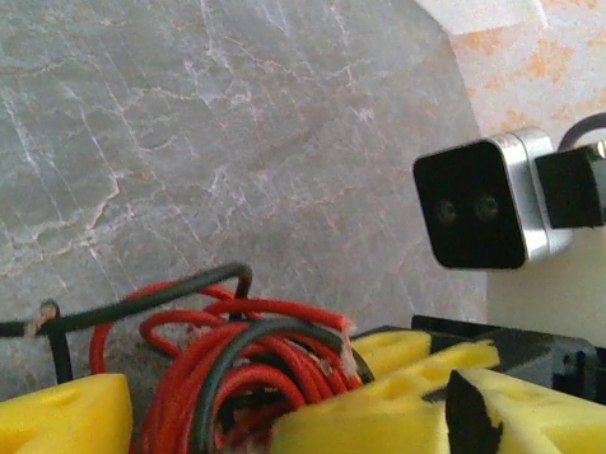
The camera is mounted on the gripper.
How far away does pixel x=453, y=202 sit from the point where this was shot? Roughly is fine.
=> about 17 cm
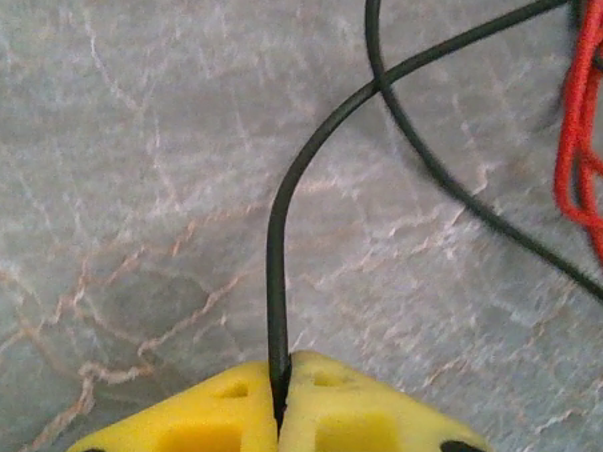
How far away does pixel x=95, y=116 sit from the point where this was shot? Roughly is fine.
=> about 11 cm
